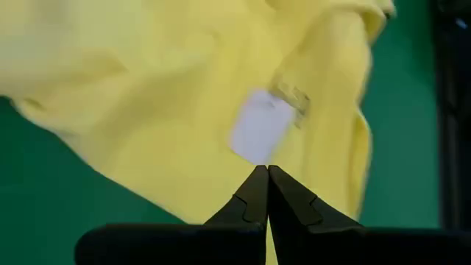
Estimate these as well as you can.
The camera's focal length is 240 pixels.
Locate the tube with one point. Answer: This image doesn't seem to have a tube in it.
How wide does the white tag measure? Answer: 1.3 in.
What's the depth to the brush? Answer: I'd need a view that shows the brush, and this one doesn't.
